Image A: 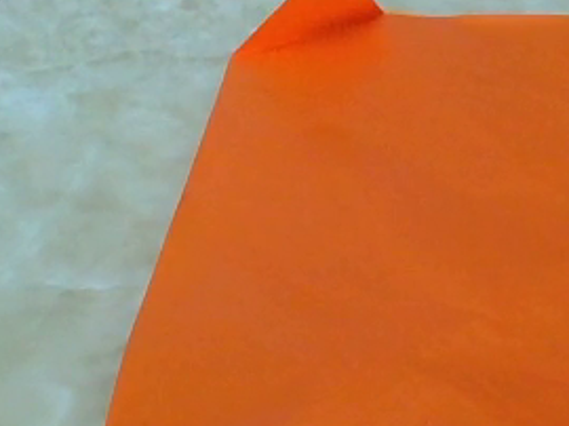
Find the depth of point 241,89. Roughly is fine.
approx. 31 cm

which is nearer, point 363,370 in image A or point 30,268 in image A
point 363,370 in image A

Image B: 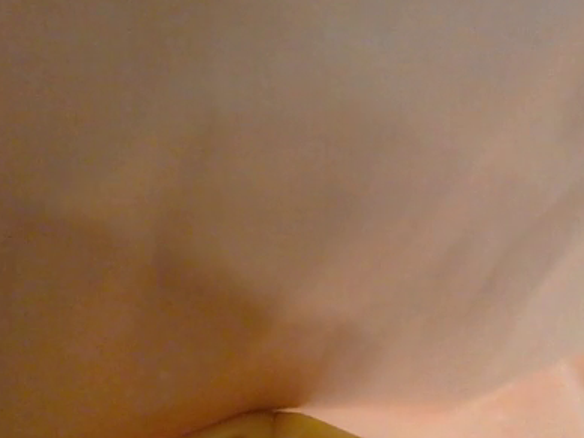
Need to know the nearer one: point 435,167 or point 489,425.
point 435,167

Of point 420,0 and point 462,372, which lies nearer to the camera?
point 420,0

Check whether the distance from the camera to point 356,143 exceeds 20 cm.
nope

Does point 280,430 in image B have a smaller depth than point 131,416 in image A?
yep

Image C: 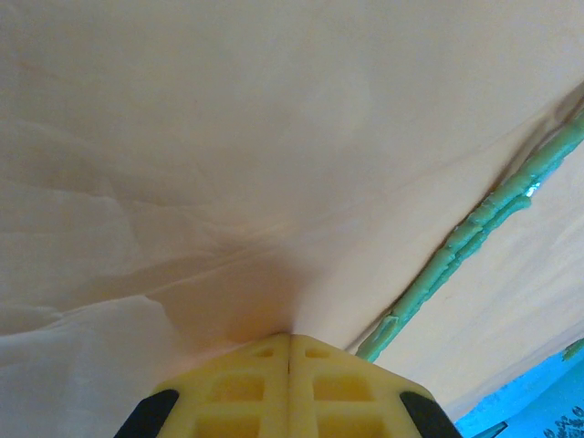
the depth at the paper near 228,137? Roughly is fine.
approx. 6 cm

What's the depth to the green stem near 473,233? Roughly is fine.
approx. 10 cm

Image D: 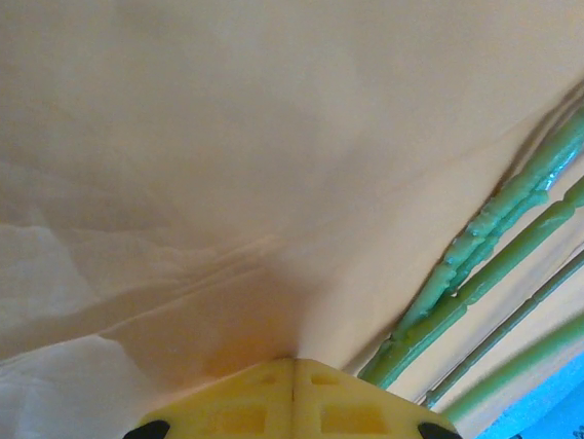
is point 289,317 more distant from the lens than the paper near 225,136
yep

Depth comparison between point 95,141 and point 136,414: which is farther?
point 136,414

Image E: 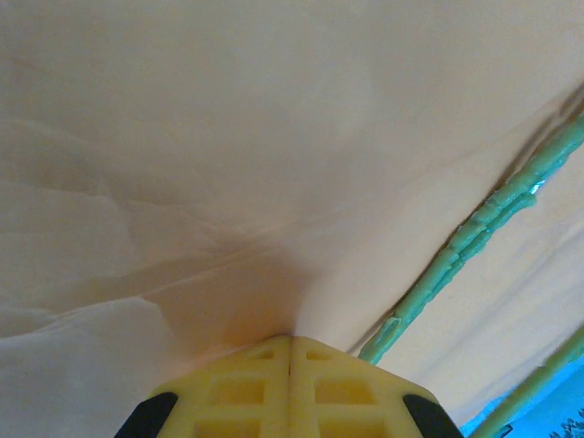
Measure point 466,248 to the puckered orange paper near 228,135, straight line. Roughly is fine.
approx. 9 cm

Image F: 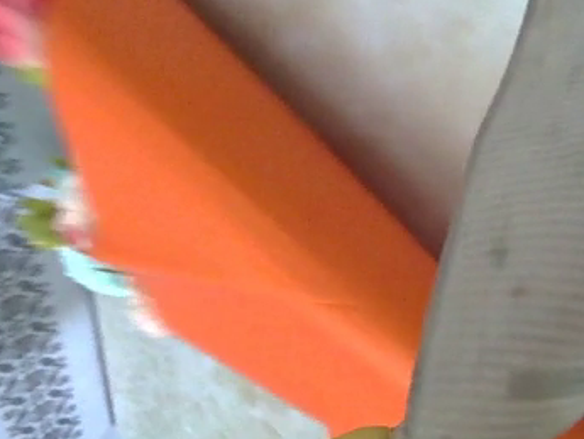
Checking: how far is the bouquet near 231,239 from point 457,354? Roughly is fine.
approx. 20 cm

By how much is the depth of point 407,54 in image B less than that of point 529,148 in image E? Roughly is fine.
3 cm

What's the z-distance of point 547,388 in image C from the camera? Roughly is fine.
approx. 57 cm

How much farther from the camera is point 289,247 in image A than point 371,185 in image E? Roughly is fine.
16 cm

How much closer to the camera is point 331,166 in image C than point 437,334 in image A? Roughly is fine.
14 cm

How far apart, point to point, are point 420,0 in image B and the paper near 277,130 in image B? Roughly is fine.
approx. 2 cm

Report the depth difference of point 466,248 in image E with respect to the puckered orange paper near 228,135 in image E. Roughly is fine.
approx. 5 cm

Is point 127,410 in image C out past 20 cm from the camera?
nope

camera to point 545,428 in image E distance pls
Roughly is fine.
approx. 58 cm

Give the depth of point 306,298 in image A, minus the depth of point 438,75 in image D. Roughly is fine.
16 cm

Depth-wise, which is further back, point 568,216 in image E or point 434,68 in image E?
point 568,216 in image E

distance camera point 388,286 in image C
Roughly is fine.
approx. 11 cm

